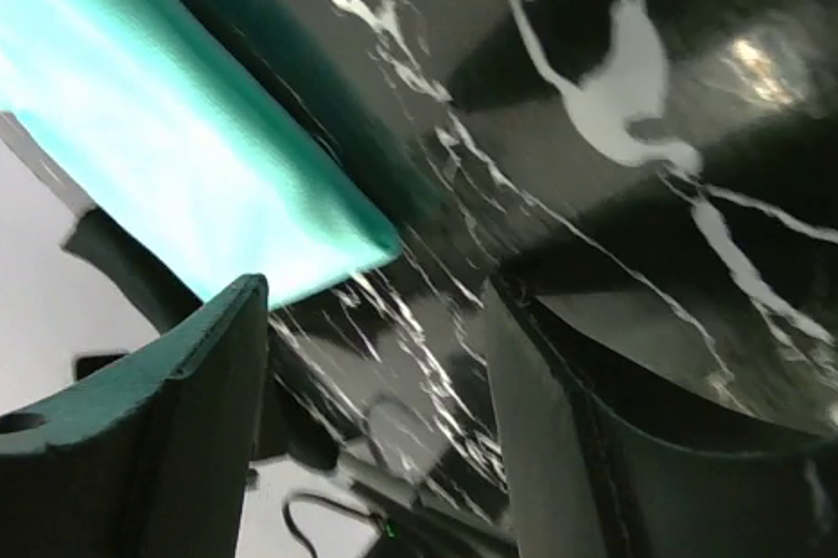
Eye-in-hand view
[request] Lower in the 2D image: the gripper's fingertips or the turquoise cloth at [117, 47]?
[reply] The gripper's fingertips are lower in the 2D image.
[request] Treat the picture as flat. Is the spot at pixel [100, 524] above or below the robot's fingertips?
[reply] The spot at pixel [100, 524] appears below the robot's fingertips in the picture.
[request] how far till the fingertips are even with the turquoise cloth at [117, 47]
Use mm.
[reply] Estimated 51 millimeters.
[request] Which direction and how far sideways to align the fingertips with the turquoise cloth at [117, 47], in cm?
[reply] Close to 5.9 centimeters to the left.
